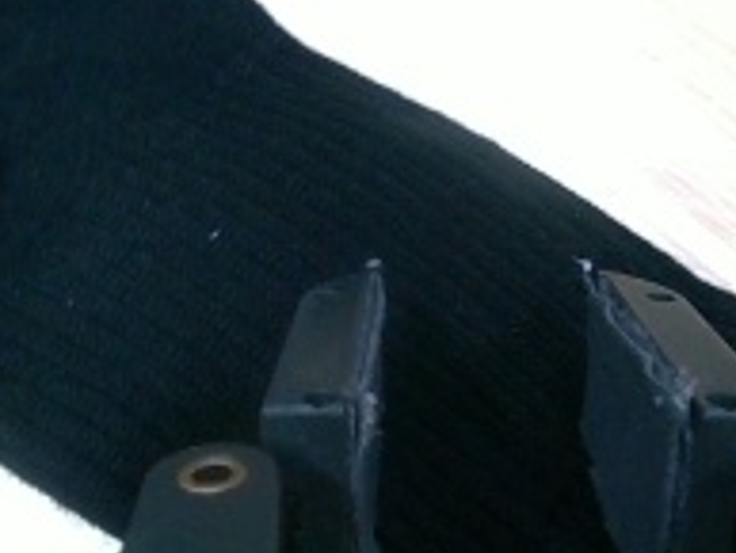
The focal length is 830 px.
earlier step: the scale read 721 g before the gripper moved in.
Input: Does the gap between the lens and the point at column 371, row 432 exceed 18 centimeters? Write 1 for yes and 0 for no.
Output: 0
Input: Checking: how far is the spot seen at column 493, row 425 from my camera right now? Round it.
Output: I'd say 9 centimeters.
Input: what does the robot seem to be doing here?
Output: it seems to be reaching to pick up a dark piece of knitted fabric with its gripper.
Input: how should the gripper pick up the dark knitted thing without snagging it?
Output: pinch a fold gently
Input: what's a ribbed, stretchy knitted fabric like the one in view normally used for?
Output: it's normally used for clothing that needs to stretch and keep you warm.
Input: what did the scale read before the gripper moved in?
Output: 721 g
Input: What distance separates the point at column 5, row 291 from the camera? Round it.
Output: I'd estimate 10 centimeters.
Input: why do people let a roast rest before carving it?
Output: resting lets the juices settle back into the meat so it stays moist when cut.
